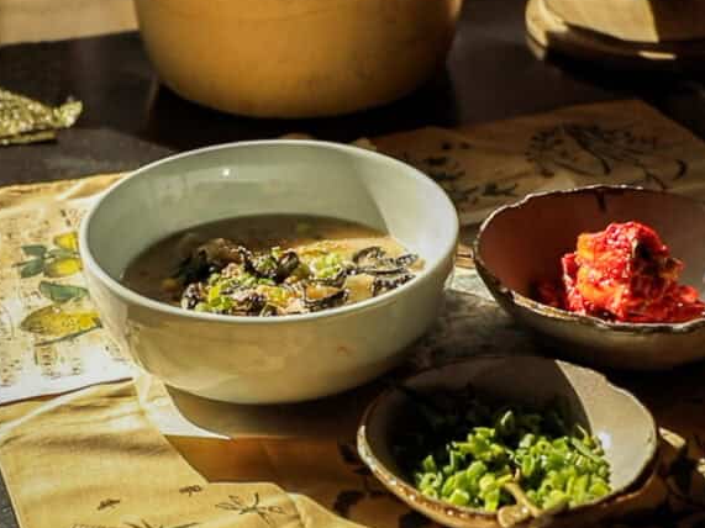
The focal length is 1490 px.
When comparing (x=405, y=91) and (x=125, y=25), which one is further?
(x=125, y=25)

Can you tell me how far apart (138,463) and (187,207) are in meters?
0.21

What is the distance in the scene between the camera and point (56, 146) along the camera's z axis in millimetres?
1229

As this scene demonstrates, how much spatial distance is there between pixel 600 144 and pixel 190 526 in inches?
22.0

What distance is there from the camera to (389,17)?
1.19 metres

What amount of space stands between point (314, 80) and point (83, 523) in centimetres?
51

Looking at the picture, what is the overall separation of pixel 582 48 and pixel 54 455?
2.16 ft

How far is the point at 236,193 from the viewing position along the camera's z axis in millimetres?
1018

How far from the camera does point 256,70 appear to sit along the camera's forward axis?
120 centimetres

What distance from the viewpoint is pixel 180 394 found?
911mm

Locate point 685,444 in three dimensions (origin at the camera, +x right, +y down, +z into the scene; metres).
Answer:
(0.19, 0.10, 0.85)

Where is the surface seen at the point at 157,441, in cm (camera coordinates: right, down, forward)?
(-11, 10, 87)

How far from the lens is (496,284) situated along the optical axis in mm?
902

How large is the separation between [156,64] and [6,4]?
0.25m

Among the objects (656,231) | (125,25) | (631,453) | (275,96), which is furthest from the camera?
(125,25)

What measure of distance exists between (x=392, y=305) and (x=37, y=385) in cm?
24

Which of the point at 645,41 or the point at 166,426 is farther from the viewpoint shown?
the point at 645,41

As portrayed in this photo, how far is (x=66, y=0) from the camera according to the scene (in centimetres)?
146

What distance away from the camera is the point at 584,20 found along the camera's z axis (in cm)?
133

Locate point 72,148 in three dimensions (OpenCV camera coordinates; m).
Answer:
(-0.23, -0.09, 1.22)

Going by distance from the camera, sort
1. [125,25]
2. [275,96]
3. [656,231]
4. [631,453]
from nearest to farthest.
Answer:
[631,453] < [656,231] < [275,96] < [125,25]

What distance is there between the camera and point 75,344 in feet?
3.16

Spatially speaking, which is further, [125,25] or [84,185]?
[125,25]
